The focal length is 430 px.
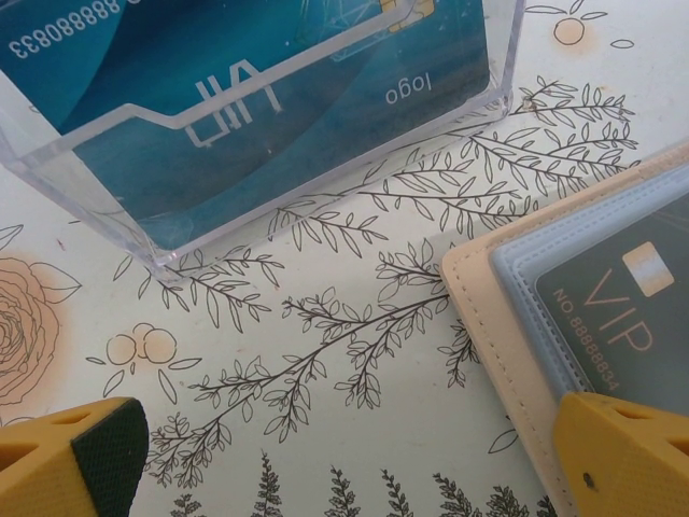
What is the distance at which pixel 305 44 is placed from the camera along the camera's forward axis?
0.09m

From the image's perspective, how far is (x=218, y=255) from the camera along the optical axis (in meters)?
0.11

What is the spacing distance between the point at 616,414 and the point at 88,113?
0.379ft

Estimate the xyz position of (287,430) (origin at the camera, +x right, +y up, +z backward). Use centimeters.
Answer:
(-1.3, -4.4, -10.8)

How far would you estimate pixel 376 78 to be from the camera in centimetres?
9.4

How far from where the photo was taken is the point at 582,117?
0.11 m

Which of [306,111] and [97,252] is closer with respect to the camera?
[306,111]

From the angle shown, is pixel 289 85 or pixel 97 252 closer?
pixel 289 85

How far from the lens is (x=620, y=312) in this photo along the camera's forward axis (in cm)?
9.7

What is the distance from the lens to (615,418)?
7.6 cm

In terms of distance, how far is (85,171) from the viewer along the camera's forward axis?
80mm

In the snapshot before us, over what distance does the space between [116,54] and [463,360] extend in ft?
0.33

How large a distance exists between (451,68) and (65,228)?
11.1cm

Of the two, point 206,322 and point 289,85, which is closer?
point 289,85

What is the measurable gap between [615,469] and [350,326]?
6.2 cm

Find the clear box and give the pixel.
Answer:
[98, 195]

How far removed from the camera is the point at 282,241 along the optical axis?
4.50 inches

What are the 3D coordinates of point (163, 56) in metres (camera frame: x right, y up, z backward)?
(-0.034, 0.038, -0.080)
